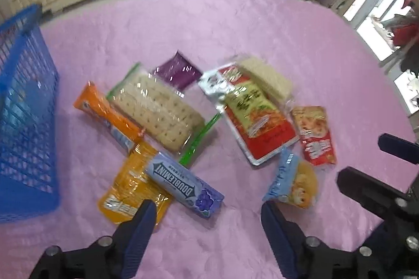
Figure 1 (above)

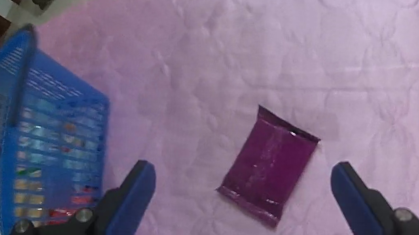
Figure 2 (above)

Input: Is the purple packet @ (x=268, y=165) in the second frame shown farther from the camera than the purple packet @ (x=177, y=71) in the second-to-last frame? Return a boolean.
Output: False
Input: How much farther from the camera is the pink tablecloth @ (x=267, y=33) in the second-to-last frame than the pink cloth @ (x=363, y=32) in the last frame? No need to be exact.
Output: 9 centimeters.
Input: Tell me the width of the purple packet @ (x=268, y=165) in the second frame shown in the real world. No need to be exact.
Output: 5 centimeters.
